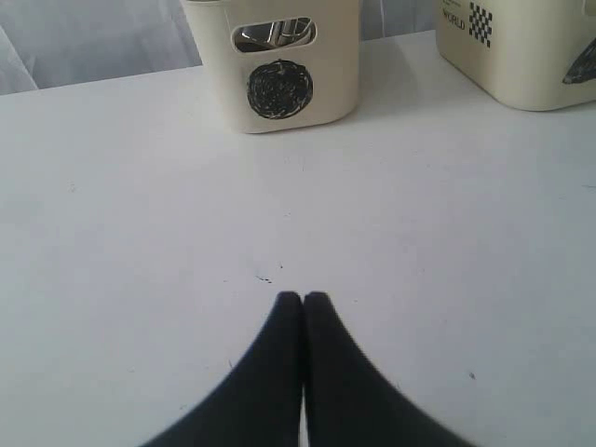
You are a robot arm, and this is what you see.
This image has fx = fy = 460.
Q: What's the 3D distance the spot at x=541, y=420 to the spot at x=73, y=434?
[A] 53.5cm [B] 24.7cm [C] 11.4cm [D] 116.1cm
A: B
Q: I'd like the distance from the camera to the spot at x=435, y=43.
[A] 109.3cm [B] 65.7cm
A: B
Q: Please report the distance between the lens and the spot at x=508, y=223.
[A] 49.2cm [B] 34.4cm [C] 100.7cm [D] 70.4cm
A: B
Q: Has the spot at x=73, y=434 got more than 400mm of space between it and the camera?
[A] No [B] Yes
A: A
